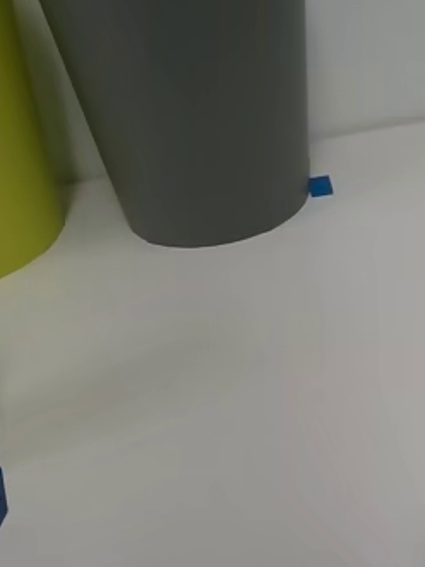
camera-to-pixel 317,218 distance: 52.1 cm.
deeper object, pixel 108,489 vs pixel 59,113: Pixel 59,113.
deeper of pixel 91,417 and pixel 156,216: Pixel 156,216.
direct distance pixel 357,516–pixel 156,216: 28.6 cm.
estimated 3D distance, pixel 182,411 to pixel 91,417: 5.2 cm.
